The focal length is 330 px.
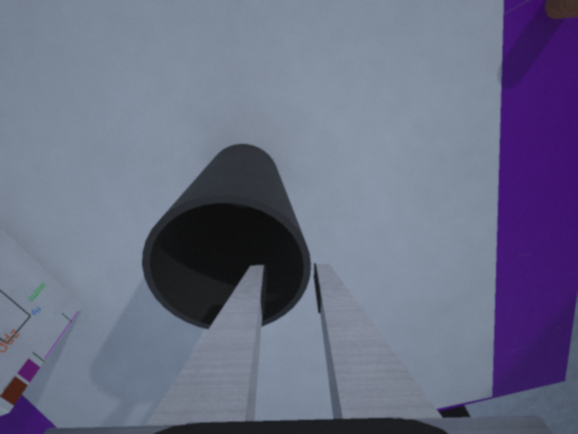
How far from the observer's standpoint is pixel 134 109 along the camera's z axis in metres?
0.20

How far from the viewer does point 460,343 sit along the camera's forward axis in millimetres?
314

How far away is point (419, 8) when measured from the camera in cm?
18.5

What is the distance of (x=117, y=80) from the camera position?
0.632 feet

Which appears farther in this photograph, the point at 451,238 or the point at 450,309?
the point at 450,309

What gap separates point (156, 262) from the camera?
137 millimetres

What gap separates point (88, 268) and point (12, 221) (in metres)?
0.06

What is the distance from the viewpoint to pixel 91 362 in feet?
0.98

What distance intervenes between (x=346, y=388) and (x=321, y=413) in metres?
0.33

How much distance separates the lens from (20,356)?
20.8cm

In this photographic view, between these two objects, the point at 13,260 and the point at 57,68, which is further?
the point at 13,260

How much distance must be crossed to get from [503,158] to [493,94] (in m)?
0.05

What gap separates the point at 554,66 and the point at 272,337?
0.927ft

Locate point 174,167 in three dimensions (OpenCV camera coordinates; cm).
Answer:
(-7.5, -3.2, 21.9)

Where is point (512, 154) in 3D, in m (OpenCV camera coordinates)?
(0.154, -0.043, 0.229)

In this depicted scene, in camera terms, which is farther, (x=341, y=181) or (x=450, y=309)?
(x=450, y=309)

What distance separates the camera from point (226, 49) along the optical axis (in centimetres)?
18.9

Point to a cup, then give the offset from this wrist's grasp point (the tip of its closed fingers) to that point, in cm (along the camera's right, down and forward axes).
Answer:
[228,240], offset (-3.7, -0.7, 7.2)
